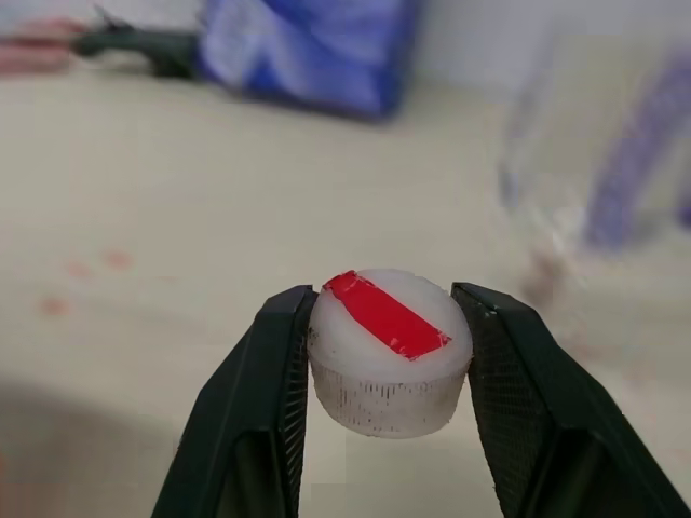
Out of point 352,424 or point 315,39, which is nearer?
point 352,424

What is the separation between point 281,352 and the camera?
69 mm

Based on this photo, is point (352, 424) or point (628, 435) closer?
point (628, 435)

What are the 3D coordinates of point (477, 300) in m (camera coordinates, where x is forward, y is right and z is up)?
(0.086, 0.028, -0.009)

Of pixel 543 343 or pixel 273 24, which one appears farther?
pixel 273 24

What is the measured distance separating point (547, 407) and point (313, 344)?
0.143 feet

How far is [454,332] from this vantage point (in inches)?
3.26

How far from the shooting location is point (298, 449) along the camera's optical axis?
0.229 ft

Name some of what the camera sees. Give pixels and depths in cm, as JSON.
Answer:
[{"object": "white cap", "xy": [388, 351], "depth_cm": 7.8}]

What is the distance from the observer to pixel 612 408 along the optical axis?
62 millimetres

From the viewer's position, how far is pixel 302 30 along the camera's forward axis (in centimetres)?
49.6

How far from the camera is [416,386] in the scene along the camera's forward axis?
0.250 ft

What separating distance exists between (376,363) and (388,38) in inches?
18.83

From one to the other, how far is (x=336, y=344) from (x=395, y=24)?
479mm

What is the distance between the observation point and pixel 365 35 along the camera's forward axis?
0.476 metres

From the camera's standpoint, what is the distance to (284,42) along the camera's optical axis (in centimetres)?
50.5

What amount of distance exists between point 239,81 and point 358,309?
522 mm

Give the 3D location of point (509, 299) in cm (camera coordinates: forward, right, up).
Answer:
(8.4, 3.3, -0.8)
